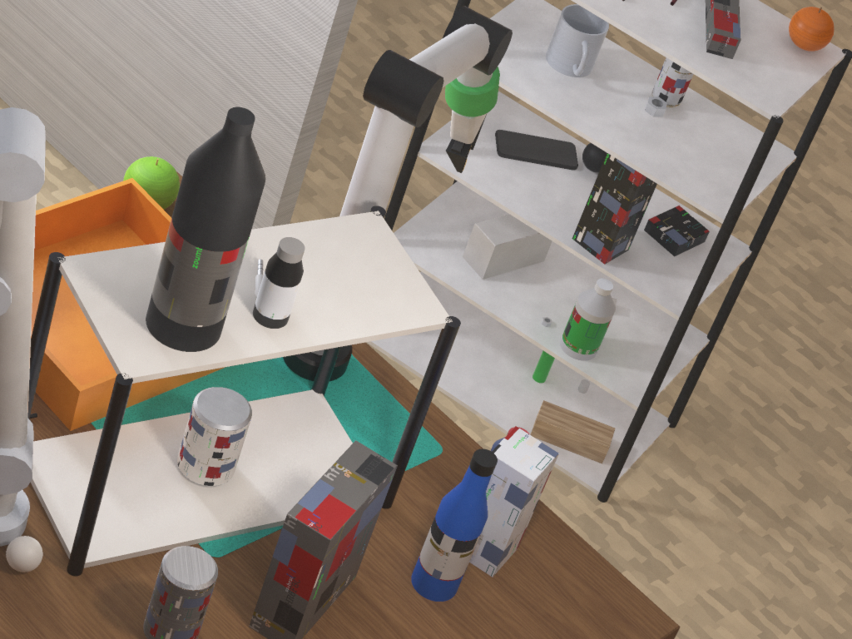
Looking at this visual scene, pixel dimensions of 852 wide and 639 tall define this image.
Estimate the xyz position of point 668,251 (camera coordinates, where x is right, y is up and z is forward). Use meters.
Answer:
(0.416, 0.116, 4.221)

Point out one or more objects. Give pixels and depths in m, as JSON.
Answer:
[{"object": "box", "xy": [323, 543], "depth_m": 2.808}]

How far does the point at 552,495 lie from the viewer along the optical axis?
171.61 inches

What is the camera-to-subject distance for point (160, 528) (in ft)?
9.867

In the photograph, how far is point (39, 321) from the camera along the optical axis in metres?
2.894

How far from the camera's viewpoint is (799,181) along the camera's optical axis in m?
5.254

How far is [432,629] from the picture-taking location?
118.89 inches

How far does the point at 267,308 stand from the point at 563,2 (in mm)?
2819

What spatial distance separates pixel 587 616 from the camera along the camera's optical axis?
310.4cm

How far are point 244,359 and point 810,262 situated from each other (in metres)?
2.471

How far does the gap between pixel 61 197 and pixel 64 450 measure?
1594 mm

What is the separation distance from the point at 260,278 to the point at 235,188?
0.904ft

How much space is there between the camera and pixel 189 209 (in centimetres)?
265.7

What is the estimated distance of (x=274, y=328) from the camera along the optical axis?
9.344ft

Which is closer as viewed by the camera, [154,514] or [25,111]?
[25,111]

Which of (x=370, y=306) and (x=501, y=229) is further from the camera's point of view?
(x=501, y=229)

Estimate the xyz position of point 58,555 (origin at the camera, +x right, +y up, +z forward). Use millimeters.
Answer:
(-440, -282, 2947)

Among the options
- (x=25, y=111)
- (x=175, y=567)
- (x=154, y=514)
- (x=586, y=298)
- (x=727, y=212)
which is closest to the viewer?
(x=25, y=111)
